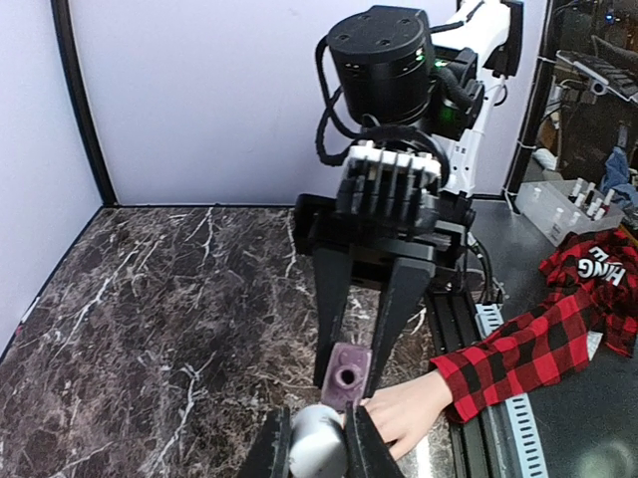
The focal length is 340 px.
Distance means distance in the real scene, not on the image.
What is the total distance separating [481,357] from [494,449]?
12.4 centimetres

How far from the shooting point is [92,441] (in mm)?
329

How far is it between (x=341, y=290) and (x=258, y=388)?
29.5cm

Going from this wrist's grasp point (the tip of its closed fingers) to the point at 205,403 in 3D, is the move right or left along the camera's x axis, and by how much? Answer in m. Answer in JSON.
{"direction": "left", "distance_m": 0.137}

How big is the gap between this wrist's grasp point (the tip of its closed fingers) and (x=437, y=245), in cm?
12.7

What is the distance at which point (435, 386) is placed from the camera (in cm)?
36.6

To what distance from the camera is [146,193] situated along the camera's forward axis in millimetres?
805

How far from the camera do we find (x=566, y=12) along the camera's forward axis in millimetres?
434

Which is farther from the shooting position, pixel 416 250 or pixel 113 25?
pixel 113 25

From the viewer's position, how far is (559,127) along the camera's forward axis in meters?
1.079

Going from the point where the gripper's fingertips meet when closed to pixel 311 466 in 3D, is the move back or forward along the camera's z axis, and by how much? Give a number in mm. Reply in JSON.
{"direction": "back", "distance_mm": 30}

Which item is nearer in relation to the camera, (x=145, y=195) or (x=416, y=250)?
(x=416, y=250)

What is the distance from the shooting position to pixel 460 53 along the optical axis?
0.261 metres

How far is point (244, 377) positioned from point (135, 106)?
2.019 ft

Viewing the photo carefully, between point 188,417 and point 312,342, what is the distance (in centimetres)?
20.0

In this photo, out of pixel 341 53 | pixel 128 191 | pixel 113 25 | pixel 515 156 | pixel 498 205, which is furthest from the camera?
pixel 128 191

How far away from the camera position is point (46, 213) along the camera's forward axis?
57.0 centimetres

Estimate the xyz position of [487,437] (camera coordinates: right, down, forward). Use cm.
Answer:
(22.1, 24.7, 33.9)

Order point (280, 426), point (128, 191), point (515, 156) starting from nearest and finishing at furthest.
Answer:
point (280, 426) → point (515, 156) → point (128, 191)

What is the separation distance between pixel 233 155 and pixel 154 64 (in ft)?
0.891

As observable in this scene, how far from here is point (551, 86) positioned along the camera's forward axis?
1.775 ft

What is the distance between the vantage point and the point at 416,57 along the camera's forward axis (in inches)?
6.47

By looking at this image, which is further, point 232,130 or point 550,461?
point 232,130

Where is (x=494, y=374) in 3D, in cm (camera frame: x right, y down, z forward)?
(23.5, 17.2, 37.0)

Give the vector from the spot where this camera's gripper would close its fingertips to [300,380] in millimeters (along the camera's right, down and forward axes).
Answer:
(-16, 129, 328)

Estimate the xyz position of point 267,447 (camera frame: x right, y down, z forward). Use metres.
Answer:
(-0.010, 0.048, 0.069)

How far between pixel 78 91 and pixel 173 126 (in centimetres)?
25.7
